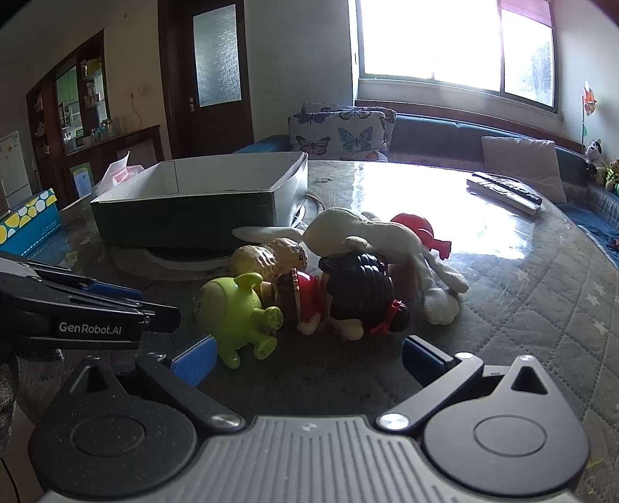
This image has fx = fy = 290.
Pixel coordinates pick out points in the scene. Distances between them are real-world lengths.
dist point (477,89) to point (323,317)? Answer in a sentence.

In the real scene, point (477,89) and point (323,317) are separated by 2.75 m, point to point.

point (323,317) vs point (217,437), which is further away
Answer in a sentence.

Measured from the camera, the farther of point (323,317) and point (217,437) is point (323,317).

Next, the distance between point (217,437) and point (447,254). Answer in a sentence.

In the real scene, point (217,437) and point (447,254) are separated by 0.25 m, point to point.

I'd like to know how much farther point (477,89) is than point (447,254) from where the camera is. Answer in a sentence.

Relative to the camera, point (477,89) is deeper than point (447,254) by 1.62 m.

